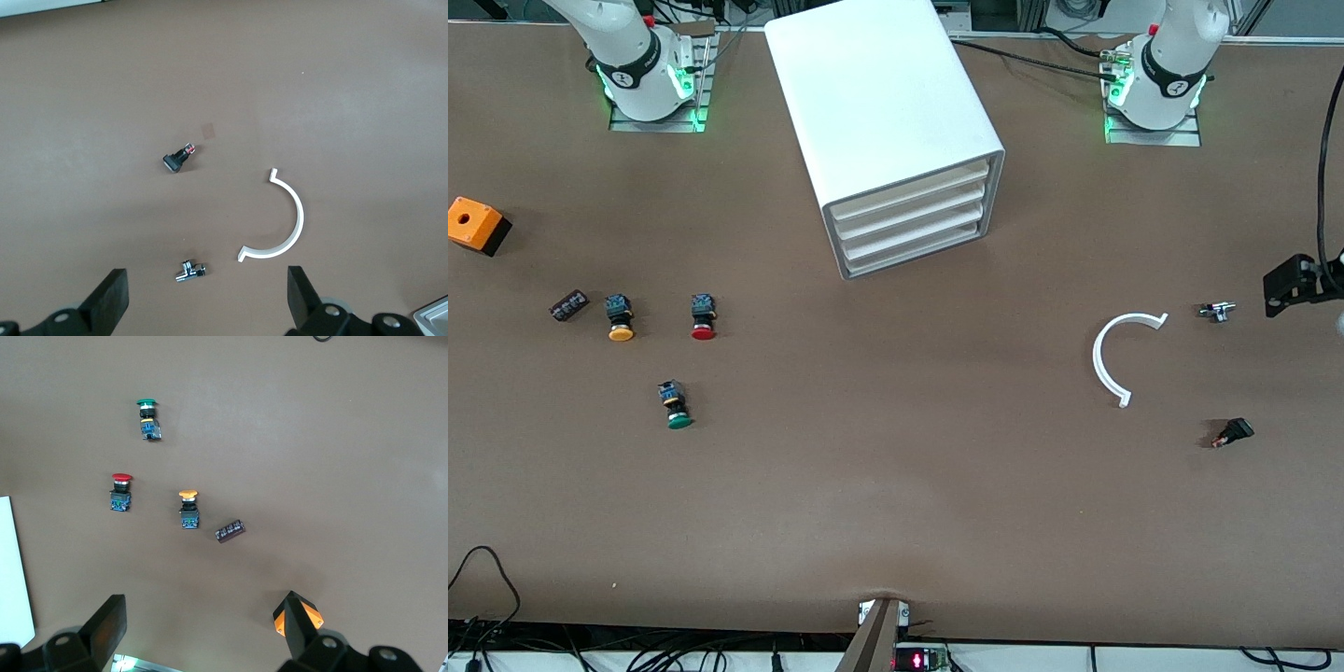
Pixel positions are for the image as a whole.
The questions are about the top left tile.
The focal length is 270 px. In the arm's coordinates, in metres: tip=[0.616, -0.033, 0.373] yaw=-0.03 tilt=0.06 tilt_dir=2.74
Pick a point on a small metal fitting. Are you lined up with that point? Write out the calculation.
Small metal fitting: pixel (191, 270)
Where the gripper would land: (231, 189)
Offset right in the image ≈ -0.081 m
Offset up in the image ≈ -0.161 m
Image right, in the arm's axes = (cos(yaw), sin(yaw)) = (cos(-0.03), sin(-0.03)) = (1.000, -0.030)
Image up, in the arm's axes = (-sin(yaw), cos(yaw)) = (0.030, 1.000)
Move = offset right × image right + offset up × image up = -0.081 × (1.000, -0.030) + (-0.161) × (0.030, 1.000) = (-0.086, -0.159) m
New position = tip + move = (0.616, -0.033) + (-0.086, -0.159) = (0.530, -0.192) m
Distance to move = √((-0.086)² + (-0.159)²) = 0.181 m
Lined up (within 0.02 m)? 0.181 ≥ 0.02, so no
